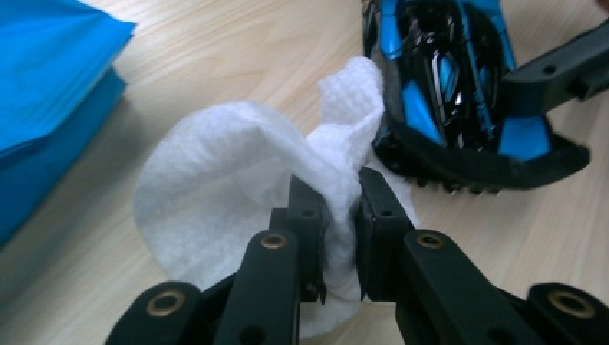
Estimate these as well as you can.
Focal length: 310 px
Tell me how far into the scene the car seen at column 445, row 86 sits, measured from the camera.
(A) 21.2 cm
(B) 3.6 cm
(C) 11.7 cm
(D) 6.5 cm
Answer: C
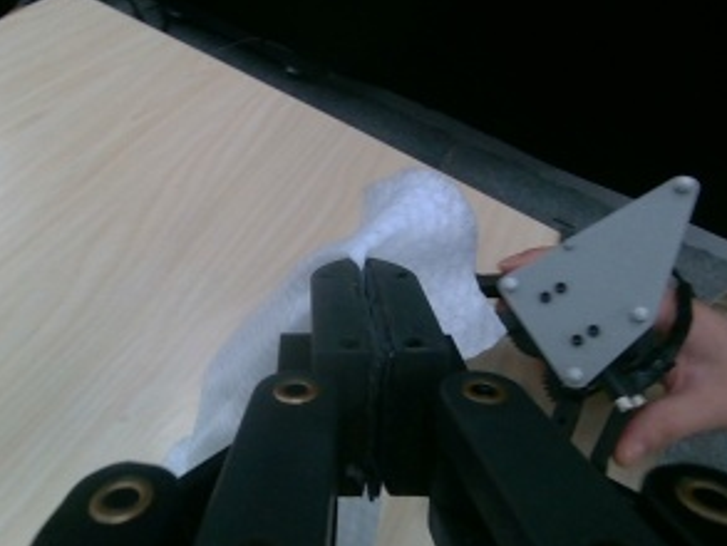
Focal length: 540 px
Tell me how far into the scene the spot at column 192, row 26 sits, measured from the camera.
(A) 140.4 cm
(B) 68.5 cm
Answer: A
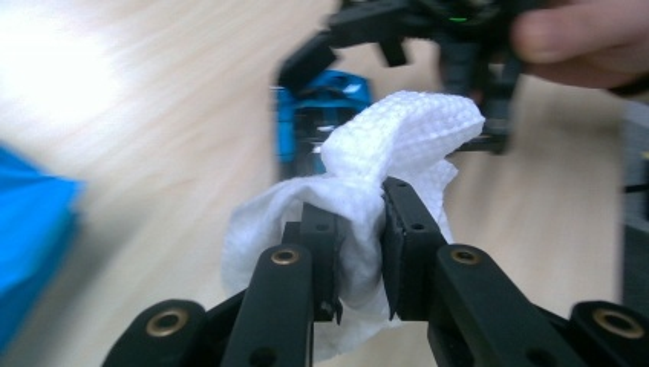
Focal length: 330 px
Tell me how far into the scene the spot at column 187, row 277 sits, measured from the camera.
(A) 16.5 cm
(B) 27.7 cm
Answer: A
